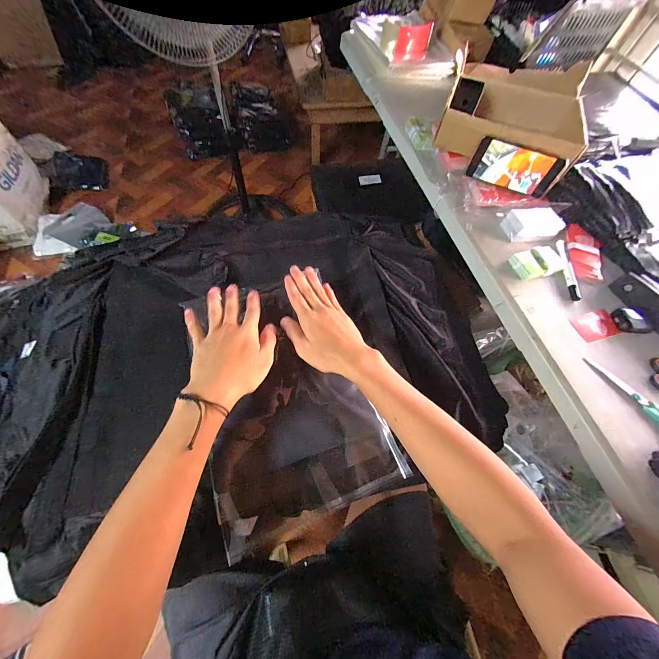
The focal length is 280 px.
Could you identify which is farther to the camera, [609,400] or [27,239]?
[27,239]

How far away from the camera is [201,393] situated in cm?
29.2

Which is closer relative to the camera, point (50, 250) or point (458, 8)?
point (458, 8)

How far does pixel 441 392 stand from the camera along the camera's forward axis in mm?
441

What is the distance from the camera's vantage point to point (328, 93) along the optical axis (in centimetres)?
150.5

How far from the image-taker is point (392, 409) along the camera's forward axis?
34.0 cm

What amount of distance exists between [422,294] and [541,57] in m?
0.94

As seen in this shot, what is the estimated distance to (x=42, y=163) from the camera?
4.869 feet

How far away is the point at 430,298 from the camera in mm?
520

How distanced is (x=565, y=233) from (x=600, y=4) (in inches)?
28.12

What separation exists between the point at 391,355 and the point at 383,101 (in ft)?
2.56

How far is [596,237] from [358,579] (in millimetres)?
748

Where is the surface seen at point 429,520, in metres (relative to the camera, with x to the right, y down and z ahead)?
(0.173, 0.330, 0.482)

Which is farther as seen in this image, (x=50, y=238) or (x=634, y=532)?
(x=50, y=238)

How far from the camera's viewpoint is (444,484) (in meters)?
0.31

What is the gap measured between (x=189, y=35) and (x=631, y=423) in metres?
1.38

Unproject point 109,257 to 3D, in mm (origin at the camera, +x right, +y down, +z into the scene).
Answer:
(-384, -125, 486)

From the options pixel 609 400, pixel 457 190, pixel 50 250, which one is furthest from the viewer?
pixel 50 250

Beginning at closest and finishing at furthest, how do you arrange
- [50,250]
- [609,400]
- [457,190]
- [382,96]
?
[609,400] → [457,190] → [382,96] → [50,250]

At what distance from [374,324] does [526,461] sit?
492mm

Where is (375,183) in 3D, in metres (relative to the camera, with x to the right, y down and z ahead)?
(0.172, -0.549, 1.049)

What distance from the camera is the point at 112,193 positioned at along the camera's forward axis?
1.51m

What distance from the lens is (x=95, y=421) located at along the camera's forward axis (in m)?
0.37
